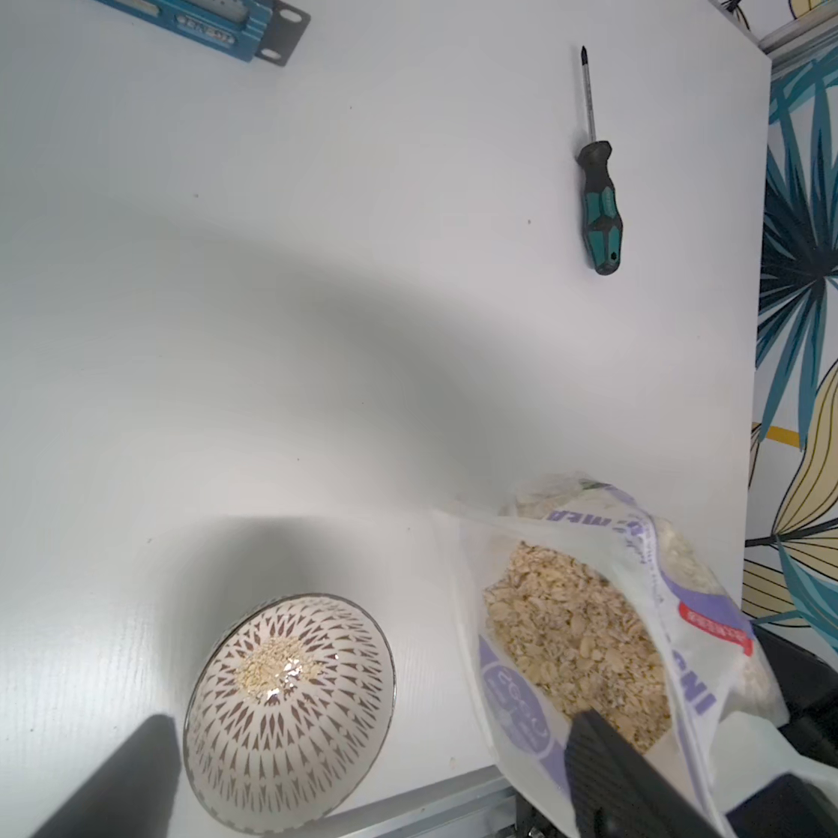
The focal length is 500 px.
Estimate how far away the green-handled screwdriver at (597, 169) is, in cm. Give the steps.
True span ≈ 16.8 cm
Edge pixels: (590, 80), (606, 275)
Span in pixels = sqrt((606 - 590)^2 + (275 - 80)^2) = 196 px
Depth = focal length * true span / span in pixels = 500 * 16.8 / 196 = 42.9 cm
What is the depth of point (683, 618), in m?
0.179
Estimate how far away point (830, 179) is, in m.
0.586
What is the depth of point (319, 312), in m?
0.323
